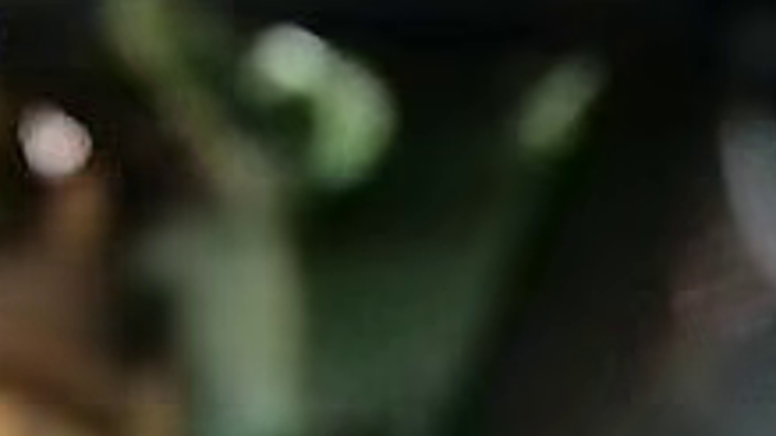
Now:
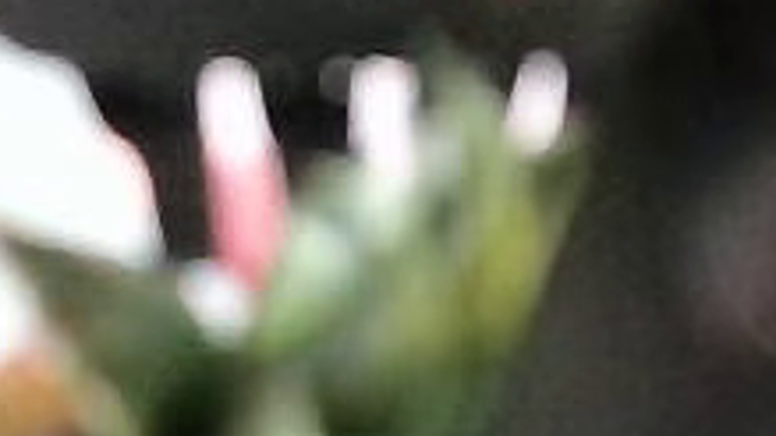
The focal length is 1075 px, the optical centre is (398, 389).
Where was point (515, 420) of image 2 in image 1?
on the gripper
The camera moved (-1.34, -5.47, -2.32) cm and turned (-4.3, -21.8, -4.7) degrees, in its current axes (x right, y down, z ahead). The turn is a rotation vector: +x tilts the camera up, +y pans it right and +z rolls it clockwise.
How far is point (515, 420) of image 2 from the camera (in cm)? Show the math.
Match in image 1: it moves with the camera, so can't triangulate
Depth ≈ 6.3 cm
